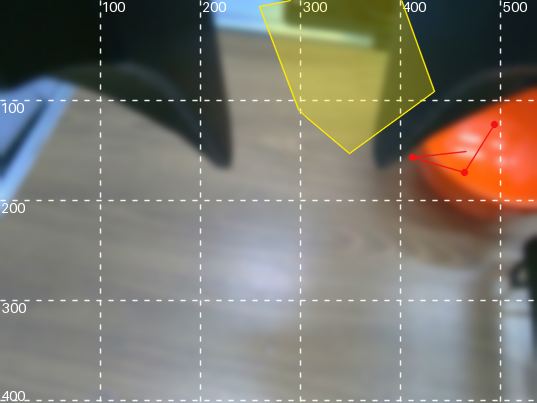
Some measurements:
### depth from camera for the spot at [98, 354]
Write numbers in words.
Twenty-four centimetres

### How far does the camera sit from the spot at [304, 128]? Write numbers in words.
Thirty-two centimetres

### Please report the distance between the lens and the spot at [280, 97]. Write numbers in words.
Thirty-four centimetres

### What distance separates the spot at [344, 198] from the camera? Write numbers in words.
Twenty-nine centimetres

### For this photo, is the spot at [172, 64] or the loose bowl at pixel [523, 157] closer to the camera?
The spot at [172, 64]

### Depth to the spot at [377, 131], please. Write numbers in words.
Fourteen centimetres

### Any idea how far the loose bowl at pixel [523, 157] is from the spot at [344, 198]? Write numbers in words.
Twelve centimetres

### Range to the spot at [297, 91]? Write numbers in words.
Thirty-four centimetres

